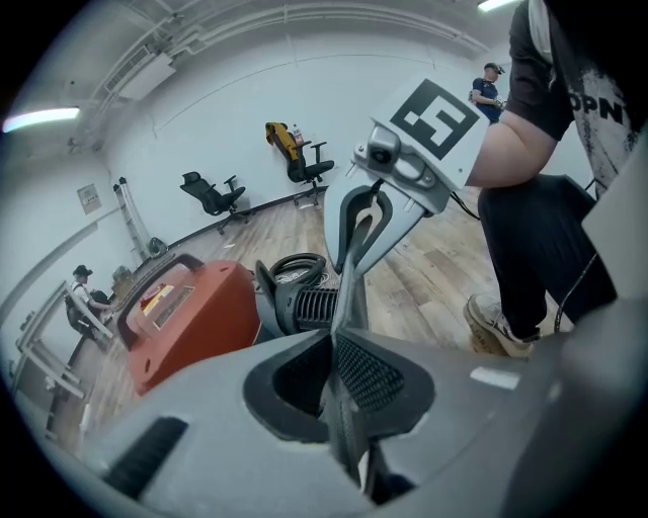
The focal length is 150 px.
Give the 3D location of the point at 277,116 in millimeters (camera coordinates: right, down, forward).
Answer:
(-760, -2031, 1746)

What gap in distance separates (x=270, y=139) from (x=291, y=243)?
1.674m

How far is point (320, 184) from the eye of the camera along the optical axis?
7.931 ft

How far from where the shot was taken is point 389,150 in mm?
102

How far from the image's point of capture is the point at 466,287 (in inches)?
19.56

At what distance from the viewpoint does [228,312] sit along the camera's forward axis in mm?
125

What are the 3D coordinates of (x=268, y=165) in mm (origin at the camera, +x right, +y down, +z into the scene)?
(-955, -1401, 2127)

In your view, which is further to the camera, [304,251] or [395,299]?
[304,251]

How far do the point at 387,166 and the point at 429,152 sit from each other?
0.038 meters

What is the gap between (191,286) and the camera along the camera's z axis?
141 millimetres

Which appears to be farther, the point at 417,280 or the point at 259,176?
the point at 259,176

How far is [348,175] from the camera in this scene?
142mm

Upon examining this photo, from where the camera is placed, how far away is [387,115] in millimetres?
92

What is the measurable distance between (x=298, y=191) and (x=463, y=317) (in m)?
2.587

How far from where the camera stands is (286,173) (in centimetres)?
224.3

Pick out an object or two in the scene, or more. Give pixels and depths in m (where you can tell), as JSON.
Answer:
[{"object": "ribbed inlet", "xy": [303, 304]}, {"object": "fabric", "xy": [352, 294], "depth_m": 0.138}]

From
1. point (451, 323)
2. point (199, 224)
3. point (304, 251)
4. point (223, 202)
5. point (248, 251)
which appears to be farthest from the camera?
point (199, 224)

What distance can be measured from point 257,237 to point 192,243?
5.769 feet
